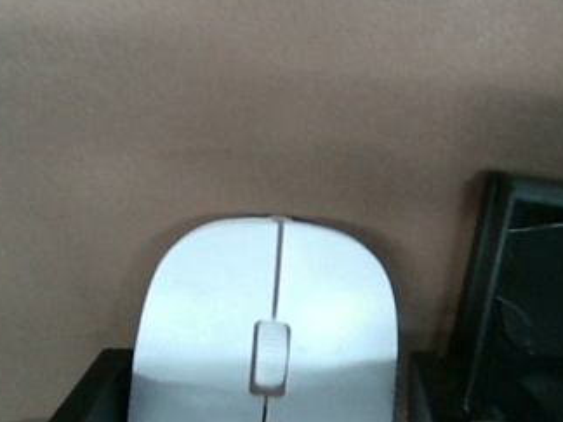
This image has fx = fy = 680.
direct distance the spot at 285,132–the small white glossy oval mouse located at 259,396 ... 5.7 cm
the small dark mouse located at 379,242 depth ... no small dark mouse in this image
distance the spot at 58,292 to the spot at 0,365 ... 2.2 cm
